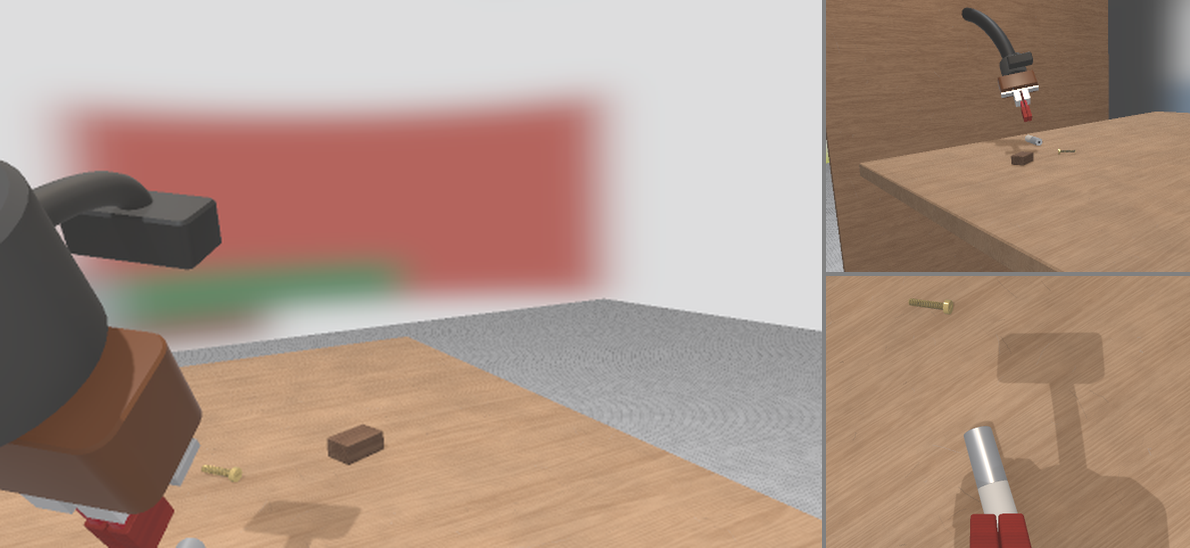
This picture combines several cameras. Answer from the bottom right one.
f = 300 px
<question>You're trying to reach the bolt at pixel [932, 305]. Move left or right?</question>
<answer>Left.</answer>
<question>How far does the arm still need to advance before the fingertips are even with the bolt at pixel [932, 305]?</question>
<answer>15.0 centimeters.</answer>
